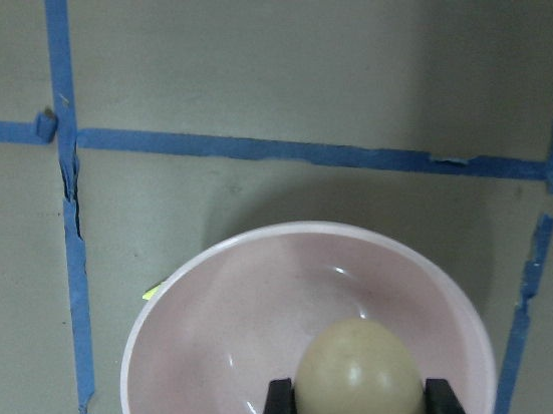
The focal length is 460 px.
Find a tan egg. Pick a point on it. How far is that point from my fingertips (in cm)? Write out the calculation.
Where the fingertips would meet: at (357, 408), depth ≈ 16.0 cm
Tan egg: at (359, 397), depth ≈ 13.3 cm
Ahead = object depth - fingertip depth = 13.3 - 16.0 = -2.7 cm
Right of the fingertips ≈ -0.1 cm
Down from the fingertips ≈ -1.3 cm
Total distance = √(ahead² + right² + down²) = √((-2.7)² + (-0.1)² + (-1.3)²) = 3.0 cm
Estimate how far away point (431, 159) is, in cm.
24.4
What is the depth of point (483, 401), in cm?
21.8
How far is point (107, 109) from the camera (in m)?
0.241
